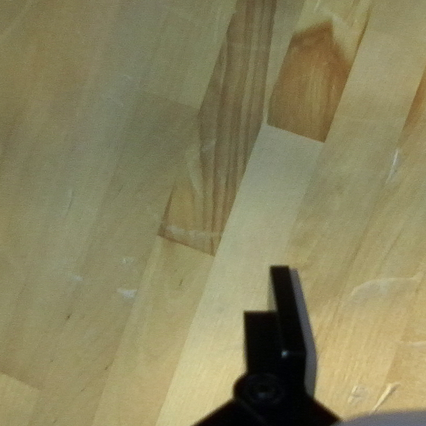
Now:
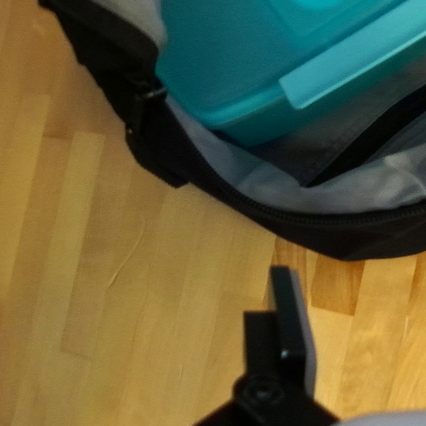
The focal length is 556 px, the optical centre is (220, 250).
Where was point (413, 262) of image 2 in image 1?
[419, 74]
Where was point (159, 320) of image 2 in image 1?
[45, 126]
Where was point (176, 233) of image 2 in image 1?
[84, 0]
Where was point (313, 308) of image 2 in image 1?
[269, 127]
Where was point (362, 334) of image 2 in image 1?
[332, 168]
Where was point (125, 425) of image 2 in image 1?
out of view
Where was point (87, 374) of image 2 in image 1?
out of view
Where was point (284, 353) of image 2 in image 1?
on the gripper
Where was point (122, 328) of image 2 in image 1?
out of view
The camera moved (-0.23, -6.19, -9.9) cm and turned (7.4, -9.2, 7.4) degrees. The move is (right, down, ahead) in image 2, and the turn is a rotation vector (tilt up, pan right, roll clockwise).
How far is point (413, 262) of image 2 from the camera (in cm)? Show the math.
Match in image 1: (419, 74)
Lens distortion: small
With the camera's turn undone = (419, 74) rotated by (-7.4, 9.2, -7.4) degrees = (496, 110)
Disparity in y = 110 - 262 = -152 px
Pixels from centre = 110 - 250 = -140 px
Depth = (focal length * move down - pixels from centre * move ahead) / disparity = (556 * (-6.19) - (-140) * (-9.9)) / (-152) = (-3441.64 - 1386) / (-152) = -4827.64 / (-152) = 31.8 cm
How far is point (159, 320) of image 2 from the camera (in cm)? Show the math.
Match in image 1: (45, 126)
Lens distortion: small
With the camera's turn undone = (45, 126) rotated by (-7.4, 9.2, -7.4) degrees = (132, 219)
Disparity in y = 219 - 320 = -101 px
Pixels from centre = 219 - 250 = -31 px
Depth = (focal length * move down - pixels from centre * move ahead) / disparity = (556 * (-6.19) - (-31) * (-9.9)) / (-101) = (-3441.64 - 306.9) / (-101) = -3748.54 / (-101) = 37.1 cm
